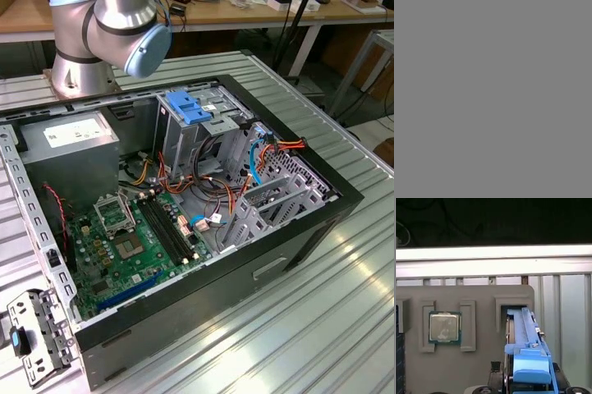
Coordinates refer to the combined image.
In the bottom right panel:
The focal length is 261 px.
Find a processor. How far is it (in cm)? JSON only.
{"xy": [444, 327], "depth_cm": 29.8}
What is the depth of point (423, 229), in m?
1.133
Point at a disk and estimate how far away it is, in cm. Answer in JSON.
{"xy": [525, 336], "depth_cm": 17.5}
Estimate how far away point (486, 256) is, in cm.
31.9
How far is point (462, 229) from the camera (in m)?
1.141
